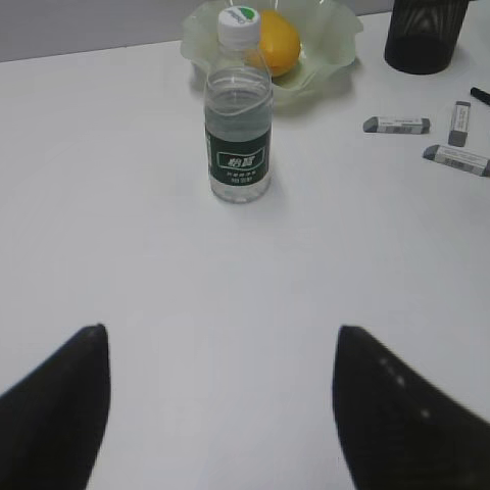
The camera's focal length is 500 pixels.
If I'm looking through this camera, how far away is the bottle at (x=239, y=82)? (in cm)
39.9
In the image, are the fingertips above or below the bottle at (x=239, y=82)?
below
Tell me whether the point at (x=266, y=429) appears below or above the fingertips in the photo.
below
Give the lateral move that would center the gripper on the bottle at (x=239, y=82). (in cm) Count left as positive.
-2.0
